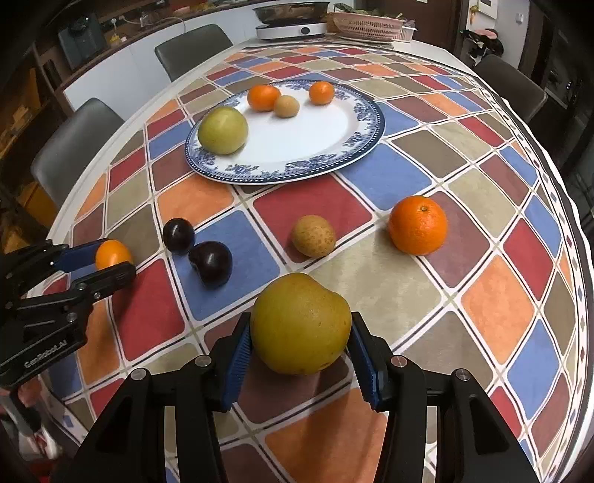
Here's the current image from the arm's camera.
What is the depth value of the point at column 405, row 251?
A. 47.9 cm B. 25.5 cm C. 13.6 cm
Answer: C.
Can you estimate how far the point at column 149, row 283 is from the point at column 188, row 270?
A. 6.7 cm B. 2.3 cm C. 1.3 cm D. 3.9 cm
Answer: D.
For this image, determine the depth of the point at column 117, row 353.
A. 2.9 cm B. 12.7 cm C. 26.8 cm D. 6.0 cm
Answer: B.
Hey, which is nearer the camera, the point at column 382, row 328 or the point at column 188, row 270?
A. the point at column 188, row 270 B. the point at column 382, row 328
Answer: B.
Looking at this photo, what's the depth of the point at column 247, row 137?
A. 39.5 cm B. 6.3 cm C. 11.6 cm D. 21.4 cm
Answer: D.
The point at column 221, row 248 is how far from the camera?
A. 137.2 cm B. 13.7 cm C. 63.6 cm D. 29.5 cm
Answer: B.
